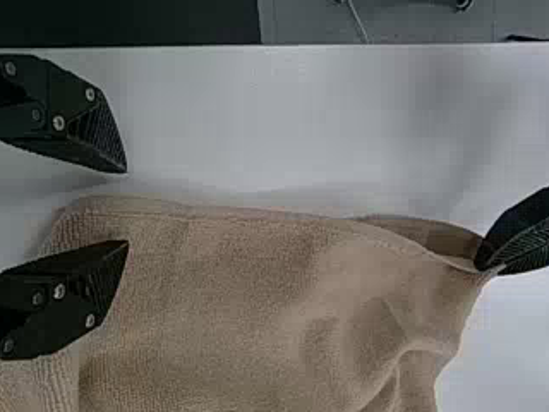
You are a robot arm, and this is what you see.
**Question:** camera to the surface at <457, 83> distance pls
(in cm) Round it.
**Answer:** 35 centimeters

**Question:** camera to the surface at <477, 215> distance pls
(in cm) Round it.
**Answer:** 40 centimeters

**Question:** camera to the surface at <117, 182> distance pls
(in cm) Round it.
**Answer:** 20 centimeters

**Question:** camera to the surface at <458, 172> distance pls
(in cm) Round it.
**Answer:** 37 centimeters

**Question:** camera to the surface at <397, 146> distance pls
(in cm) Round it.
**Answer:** 32 centimeters

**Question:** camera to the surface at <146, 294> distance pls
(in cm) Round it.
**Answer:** 22 centimeters

